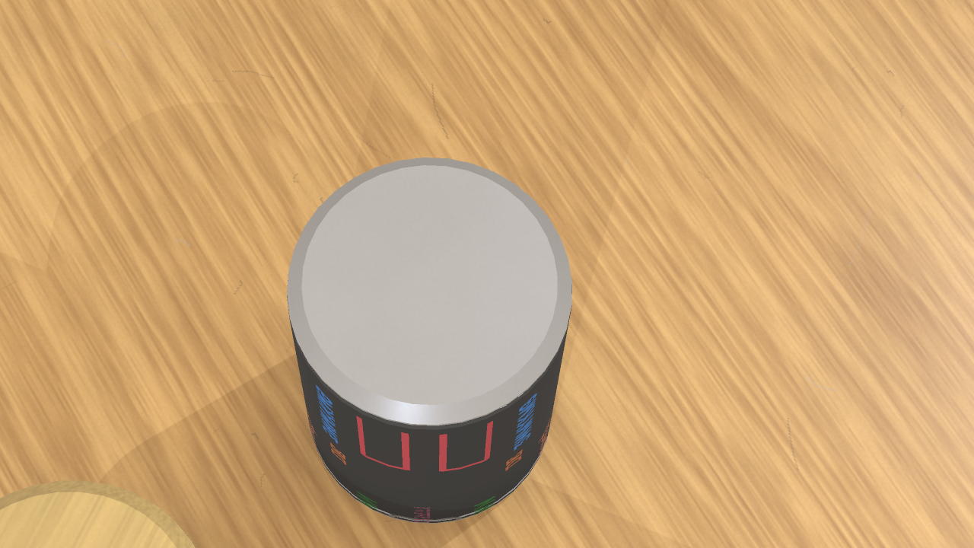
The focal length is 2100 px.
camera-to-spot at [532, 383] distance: 53.7 centimetres.
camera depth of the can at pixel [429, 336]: 53.6 centimetres.
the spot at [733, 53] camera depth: 69.0 centimetres.
